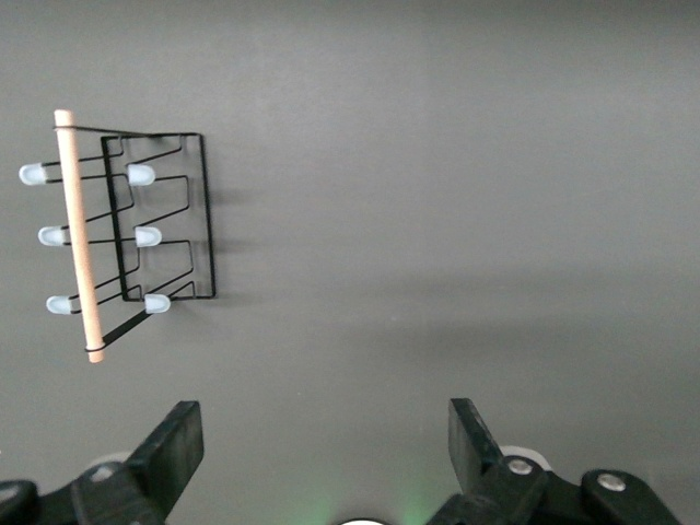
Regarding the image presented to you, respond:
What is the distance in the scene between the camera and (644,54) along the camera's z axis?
528 mm

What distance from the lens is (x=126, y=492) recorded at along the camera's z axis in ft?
0.32

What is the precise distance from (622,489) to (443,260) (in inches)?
19.78

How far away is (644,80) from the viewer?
0.53m

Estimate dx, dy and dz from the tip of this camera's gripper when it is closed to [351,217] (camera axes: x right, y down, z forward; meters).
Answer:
(0.008, -0.130, 0.413)

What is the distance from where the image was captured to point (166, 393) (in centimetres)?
63.8

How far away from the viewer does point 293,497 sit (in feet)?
2.21

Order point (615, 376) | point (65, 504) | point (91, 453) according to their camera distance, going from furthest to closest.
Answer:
point (91, 453) > point (615, 376) > point (65, 504)

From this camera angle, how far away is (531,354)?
2.020 feet

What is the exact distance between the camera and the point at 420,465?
2.158ft

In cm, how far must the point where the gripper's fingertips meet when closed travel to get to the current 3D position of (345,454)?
54.2

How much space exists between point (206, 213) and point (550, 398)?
1.862ft

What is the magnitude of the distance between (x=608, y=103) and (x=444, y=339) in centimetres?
37.9

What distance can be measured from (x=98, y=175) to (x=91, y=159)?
22 millimetres

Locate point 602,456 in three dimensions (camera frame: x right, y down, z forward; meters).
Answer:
(0.384, 0.293, 0.649)

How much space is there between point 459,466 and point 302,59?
1.728 feet

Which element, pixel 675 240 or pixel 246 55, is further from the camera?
pixel 675 240

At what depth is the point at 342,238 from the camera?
1.916 ft

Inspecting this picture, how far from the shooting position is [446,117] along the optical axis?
21.57 inches

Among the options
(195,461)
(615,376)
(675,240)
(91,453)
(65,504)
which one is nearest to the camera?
(65,504)

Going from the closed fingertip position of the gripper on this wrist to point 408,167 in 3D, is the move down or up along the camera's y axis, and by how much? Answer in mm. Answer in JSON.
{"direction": "up", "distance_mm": 194}

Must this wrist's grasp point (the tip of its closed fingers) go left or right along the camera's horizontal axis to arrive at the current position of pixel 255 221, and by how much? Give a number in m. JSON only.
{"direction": "left", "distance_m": 0.124}

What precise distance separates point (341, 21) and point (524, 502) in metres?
0.57

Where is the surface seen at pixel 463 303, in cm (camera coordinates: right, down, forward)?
(15.6, 5.1, 60.1)

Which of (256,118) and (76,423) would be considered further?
(76,423)

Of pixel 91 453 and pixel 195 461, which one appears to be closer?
pixel 195 461

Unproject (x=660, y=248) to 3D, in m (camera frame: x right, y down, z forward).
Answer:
(0.423, -0.025, 0.580)
